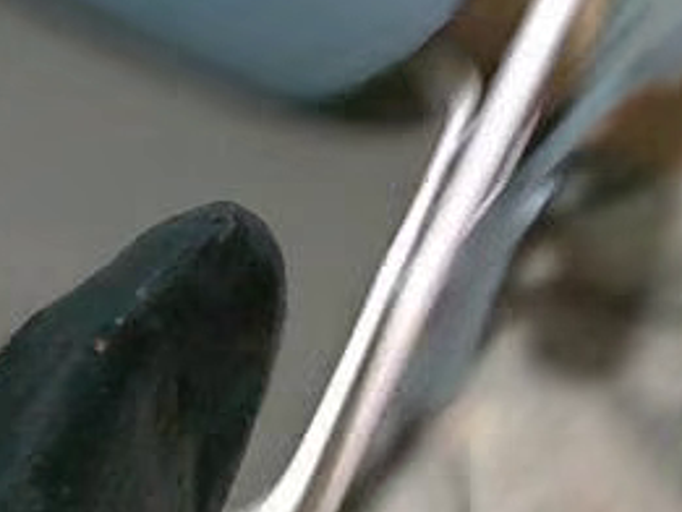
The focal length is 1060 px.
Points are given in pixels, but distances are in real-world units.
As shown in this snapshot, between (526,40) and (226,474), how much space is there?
452 millimetres

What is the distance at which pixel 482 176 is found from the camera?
0.553 metres

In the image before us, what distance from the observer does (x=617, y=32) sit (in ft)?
1.950

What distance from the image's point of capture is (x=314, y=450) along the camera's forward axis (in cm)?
51.0

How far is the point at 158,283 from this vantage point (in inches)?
3.25

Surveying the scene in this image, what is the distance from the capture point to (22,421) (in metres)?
0.068

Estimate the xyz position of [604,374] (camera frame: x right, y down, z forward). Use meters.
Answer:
(0.258, 0.117, 1.016)

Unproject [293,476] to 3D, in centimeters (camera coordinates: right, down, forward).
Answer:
(-2.0, 10.1, 50.1)

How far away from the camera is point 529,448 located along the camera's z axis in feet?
3.150

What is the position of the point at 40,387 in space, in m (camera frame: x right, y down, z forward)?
(-0.018, 0.008, 0.071)

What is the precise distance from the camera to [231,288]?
0.093 m

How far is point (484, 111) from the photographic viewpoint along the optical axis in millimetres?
537

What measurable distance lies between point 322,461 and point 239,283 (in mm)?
433

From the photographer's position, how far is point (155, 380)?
8.0 centimetres
